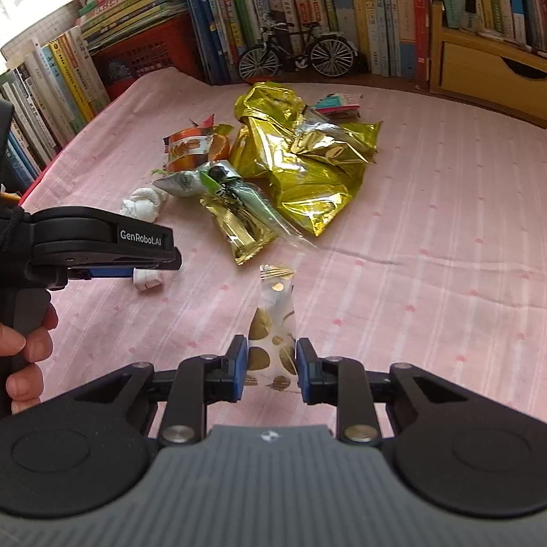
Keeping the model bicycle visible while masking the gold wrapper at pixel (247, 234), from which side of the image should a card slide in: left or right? left
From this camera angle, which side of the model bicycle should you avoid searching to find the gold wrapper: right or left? right
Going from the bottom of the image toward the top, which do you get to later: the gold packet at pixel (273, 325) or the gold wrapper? the gold wrapper
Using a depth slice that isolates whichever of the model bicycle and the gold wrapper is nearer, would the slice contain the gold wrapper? yes
